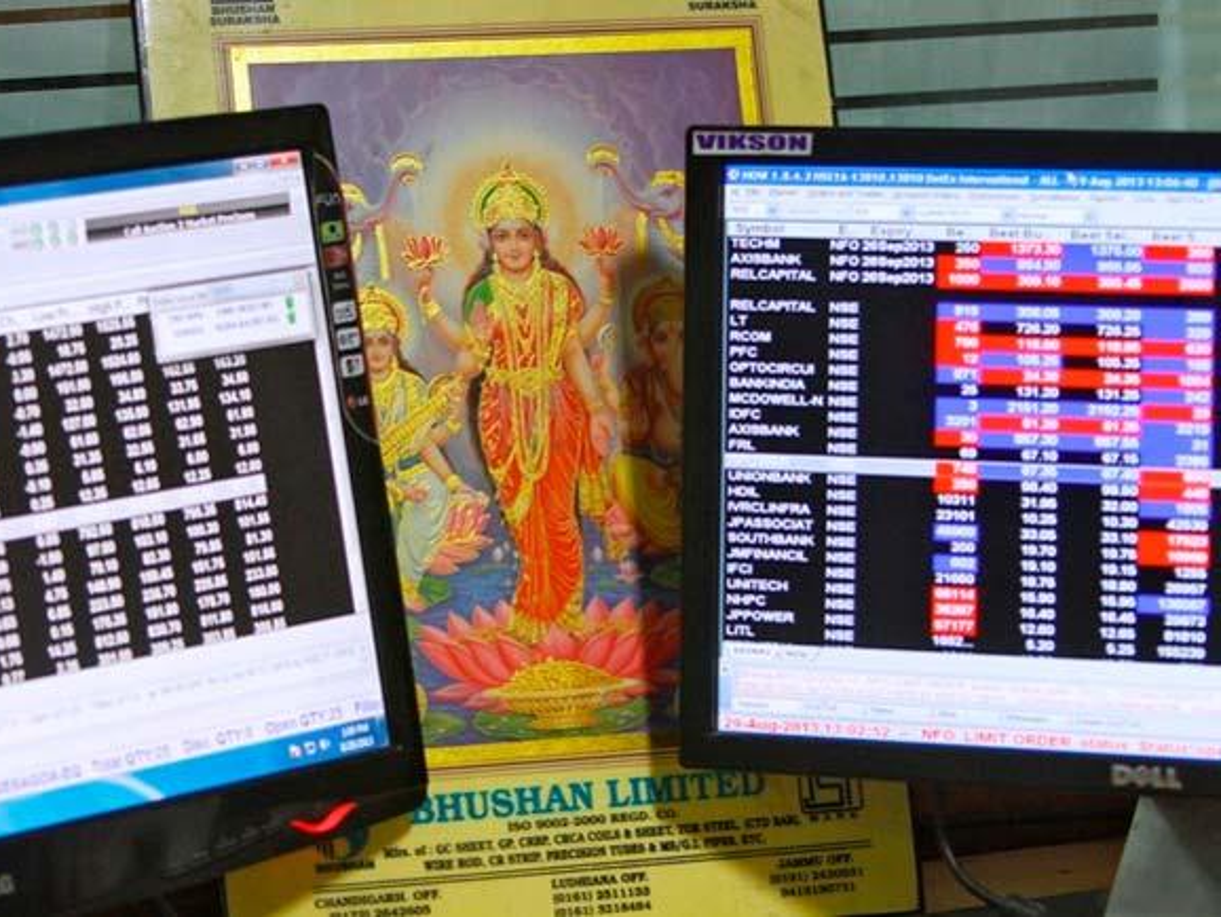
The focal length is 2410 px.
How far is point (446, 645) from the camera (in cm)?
120.6
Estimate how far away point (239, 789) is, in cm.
107.9
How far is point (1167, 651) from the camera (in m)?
1.100
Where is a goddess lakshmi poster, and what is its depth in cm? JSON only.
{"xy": [524, 366], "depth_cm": 121.6}
